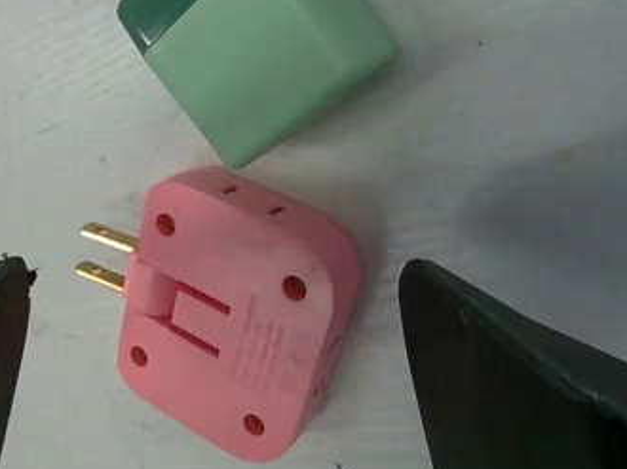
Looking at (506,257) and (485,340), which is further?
(506,257)

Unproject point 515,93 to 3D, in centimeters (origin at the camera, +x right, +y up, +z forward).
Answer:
(4.0, 2.8, 15.5)

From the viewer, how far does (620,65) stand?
146 millimetres

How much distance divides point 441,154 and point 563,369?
0.077 meters

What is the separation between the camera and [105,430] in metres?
0.234

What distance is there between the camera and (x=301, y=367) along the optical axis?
17.2 centimetres

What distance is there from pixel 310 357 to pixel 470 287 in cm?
5.2

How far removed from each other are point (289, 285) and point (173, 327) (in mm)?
36

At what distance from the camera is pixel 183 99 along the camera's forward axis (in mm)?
155

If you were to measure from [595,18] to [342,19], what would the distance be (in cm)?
4.7

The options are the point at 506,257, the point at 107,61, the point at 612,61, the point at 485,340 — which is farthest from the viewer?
the point at 107,61

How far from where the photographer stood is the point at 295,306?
168mm

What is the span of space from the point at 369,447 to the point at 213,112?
9.6 centimetres

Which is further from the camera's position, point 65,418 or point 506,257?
point 65,418

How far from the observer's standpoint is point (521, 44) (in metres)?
0.151

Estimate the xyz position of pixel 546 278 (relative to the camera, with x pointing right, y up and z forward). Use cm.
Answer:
(4.8, -0.9, 16.5)

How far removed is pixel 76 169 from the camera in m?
0.206

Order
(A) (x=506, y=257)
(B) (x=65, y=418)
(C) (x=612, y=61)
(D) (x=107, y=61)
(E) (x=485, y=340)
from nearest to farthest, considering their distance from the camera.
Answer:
(E) (x=485, y=340) → (C) (x=612, y=61) → (A) (x=506, y=257) → (D) (x=107, y=61) → (B) (x=65, y=418)

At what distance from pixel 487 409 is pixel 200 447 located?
0.131 meters

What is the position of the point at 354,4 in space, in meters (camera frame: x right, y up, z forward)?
(0.008, 0.045, 0.146)

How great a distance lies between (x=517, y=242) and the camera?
164 millimetres

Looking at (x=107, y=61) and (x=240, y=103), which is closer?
(x=240, y=103)

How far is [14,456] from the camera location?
0.845 feet
